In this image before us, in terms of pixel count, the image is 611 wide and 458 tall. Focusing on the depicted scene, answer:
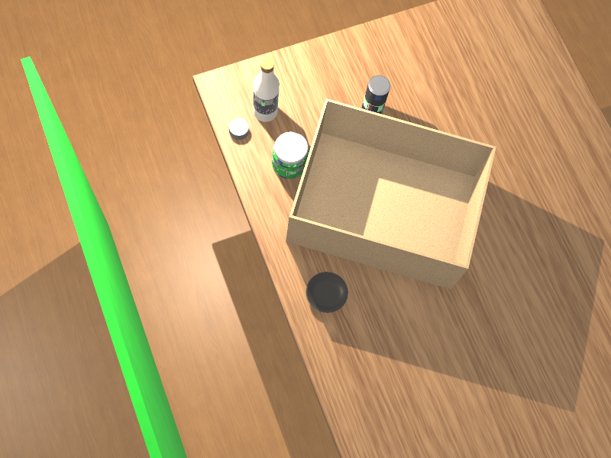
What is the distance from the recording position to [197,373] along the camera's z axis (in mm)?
2703

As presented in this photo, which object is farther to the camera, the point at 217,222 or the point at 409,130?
the point at 217,222

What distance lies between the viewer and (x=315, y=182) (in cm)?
205.5

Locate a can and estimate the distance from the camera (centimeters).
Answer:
(376, 94), 199.9 centimeters

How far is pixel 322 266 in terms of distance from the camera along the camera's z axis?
1.990 m

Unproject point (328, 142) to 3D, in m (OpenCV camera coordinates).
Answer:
(0.057, -0.212, 2.092)

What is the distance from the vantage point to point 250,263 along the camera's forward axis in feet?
9.291

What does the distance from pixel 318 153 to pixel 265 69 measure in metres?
0.282

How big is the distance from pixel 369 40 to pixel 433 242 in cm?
56.0

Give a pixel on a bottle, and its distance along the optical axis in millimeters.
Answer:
(266, 91), 1964 millimeters

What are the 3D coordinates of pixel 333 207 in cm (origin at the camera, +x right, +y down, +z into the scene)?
(6.6, -5.2, 203.7)

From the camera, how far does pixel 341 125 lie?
6.669ft

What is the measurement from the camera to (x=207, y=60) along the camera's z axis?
3069 millimetres

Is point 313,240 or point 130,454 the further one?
point 130,454

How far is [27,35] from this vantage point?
10.027 ft

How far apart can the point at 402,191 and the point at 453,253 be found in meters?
0.191

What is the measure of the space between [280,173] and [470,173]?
461 millimetres

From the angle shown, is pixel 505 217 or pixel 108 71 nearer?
pixel 505 217

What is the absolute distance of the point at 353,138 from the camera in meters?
2.078
